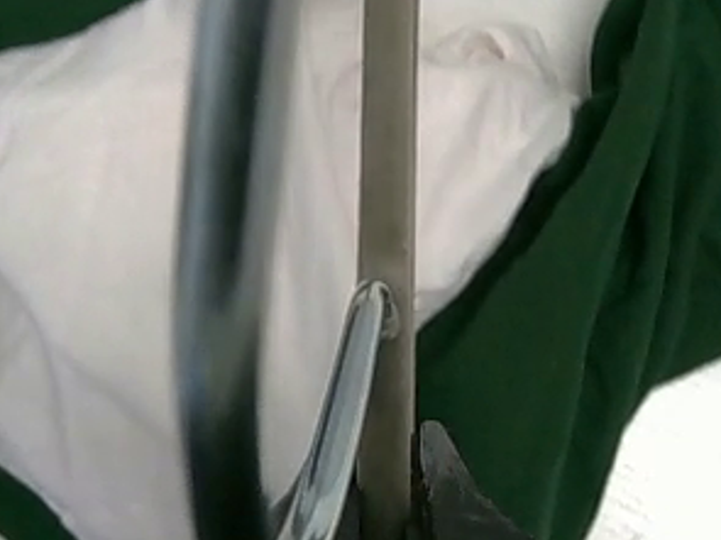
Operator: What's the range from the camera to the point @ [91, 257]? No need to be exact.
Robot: Around 27 cm
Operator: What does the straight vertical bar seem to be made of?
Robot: Metal, by the look of it
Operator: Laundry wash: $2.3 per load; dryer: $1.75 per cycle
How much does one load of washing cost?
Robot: $2.3 per load
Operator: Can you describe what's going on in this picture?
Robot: A close-up view looks past some metal parts toward rumpled cloth. Pale, whitish fabric fills much of the left and middle, with dark green fabric around it. A bright white surface shows at the lower right.
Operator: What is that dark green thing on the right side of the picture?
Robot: It is a piece of dark green fabric lying in loose folds.
